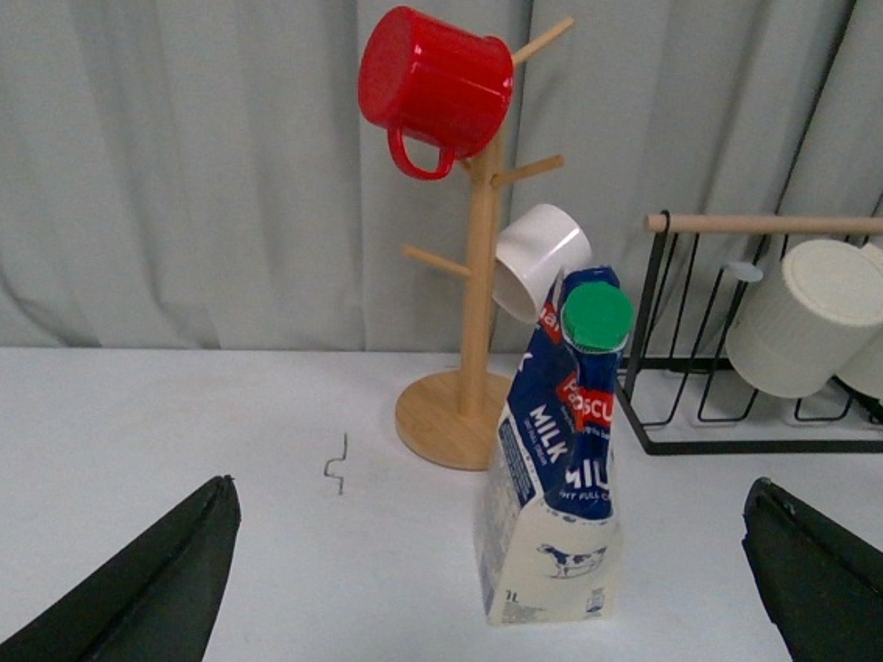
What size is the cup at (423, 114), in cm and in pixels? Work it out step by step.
True size ≈ 8.5 cm
Edge pixels: (404, 172), (454, 27)
Apparent size = √((454 - 404)² + (172 - 27)²) = 153 px
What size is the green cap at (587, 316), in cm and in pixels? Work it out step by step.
True size ≈ 3.1 cm
Edge pixels: (562, 316), (633, 316)
Apparent size = 633 - 562 = 71 px
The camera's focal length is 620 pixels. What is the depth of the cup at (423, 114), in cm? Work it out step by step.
Depth = focal length × true size / apparent size = 620 × 8.5 / 153 = 34.4 cm
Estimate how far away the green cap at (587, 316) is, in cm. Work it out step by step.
Depth = focal length × true size / apparent size = 620 × 3.1 / 71 = 27.1 cm
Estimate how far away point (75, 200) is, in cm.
51.1
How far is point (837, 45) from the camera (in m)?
0.473
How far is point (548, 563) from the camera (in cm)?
33.5
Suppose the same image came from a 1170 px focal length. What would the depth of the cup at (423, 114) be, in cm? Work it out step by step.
Depth = focal length × true size / apparent size = 1170 × 8.5 / 153 = 65.0 cm
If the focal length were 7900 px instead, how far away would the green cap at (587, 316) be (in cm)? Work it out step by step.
Depth = focal length × true size / apparent size = 7900 × 3.1 / 71 = 344.9 cm
